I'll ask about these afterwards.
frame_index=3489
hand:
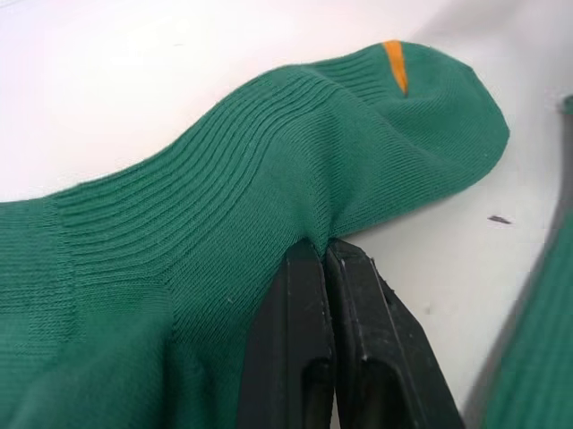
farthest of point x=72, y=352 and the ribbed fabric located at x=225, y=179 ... The ribbed fabric located at x=225, y=179
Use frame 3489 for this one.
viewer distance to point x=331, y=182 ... 10.0 cm
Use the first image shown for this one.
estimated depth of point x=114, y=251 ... 9.4 cm
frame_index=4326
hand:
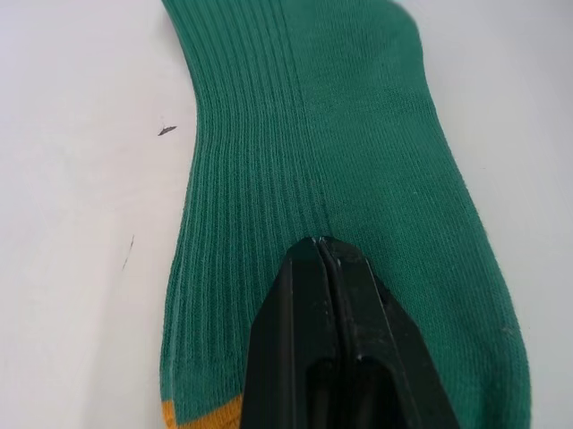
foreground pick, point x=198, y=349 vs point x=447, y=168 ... Point x=198, y=349
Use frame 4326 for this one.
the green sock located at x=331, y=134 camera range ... 11.2 cm
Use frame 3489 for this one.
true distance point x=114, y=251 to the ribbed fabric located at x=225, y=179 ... 3.6 cm
